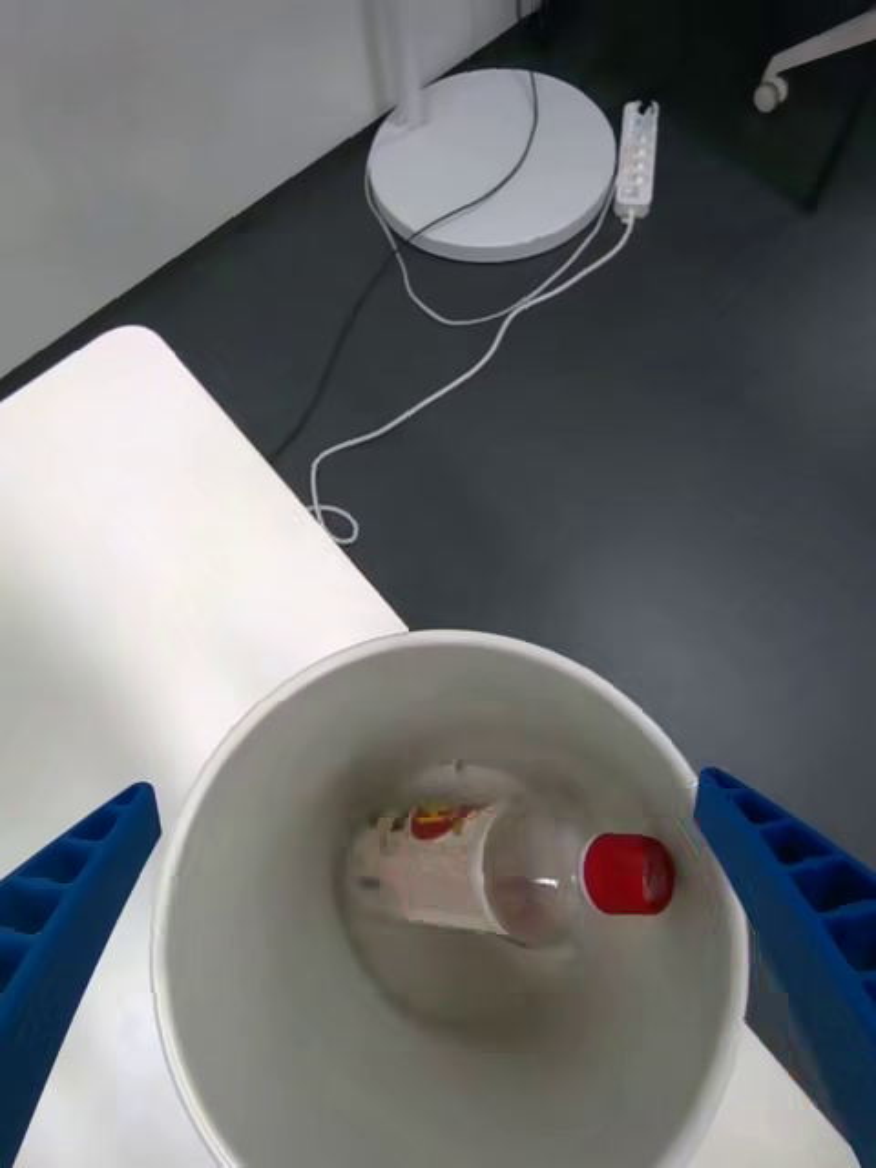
Question: The red cap at x=612, y=873 is how far from the camera (metres)?
Answer: 0.293 m.

Question: What does the red cap at x=612, y=873 measure across (metres)?
Answer: 0.038 m.

